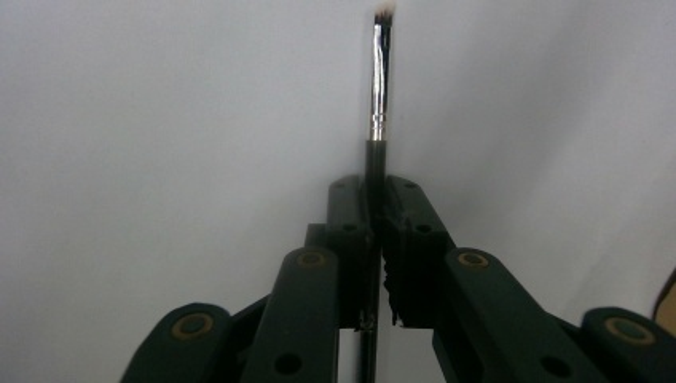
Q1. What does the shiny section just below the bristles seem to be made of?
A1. Silver-coloured metal

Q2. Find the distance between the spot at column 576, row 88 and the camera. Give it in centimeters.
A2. About 10.3 centimeters from the camera.

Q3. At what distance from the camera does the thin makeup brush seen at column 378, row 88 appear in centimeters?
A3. Depth: 9.9 centimeters.

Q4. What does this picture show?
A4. A black robotic gripper holds a thin brush with a dark handle and a shiny silver collar over a plain pale surface, with a bit of a brownish object at the right edge.

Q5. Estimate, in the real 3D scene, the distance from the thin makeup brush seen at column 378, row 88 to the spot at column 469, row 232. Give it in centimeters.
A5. It comes to 5.5 centimeters.

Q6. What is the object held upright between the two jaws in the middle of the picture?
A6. It is a thin brush, like one used for makeup.

